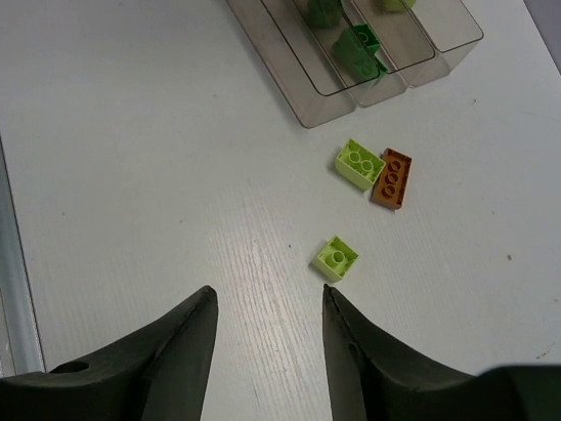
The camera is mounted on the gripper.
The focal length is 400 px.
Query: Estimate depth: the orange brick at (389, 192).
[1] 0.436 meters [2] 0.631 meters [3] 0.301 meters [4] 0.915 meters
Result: [1]
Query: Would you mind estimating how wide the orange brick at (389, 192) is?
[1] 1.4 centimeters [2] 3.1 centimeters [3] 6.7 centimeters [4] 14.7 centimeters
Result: [2]
